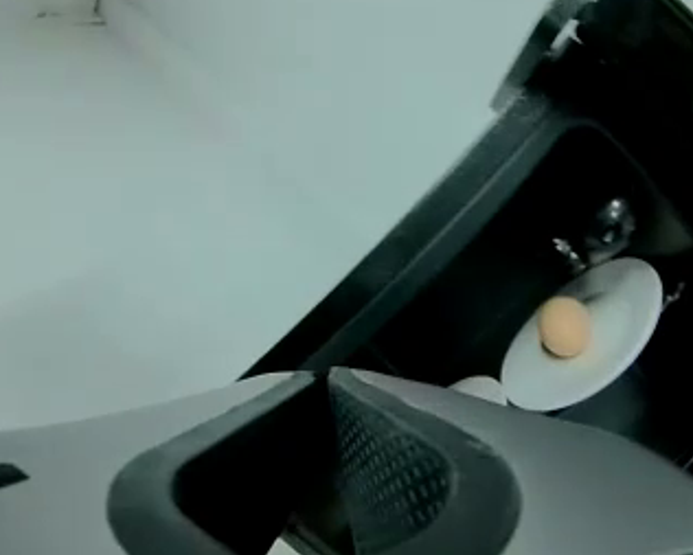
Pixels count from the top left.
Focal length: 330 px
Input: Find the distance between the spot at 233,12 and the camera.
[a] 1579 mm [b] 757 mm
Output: [b] 757 mm
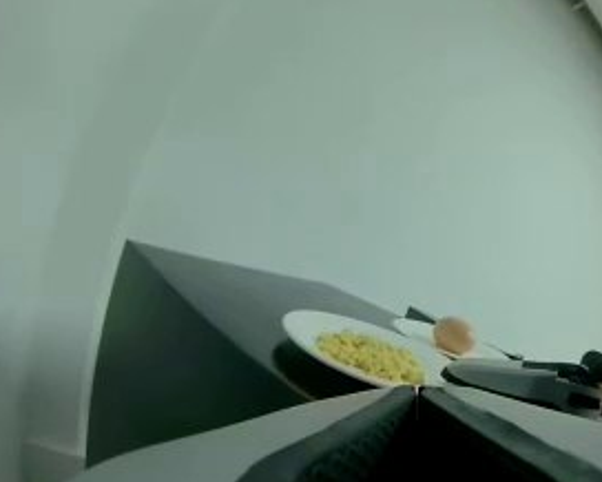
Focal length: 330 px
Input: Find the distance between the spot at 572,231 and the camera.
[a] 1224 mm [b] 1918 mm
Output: [a] 1224 mm
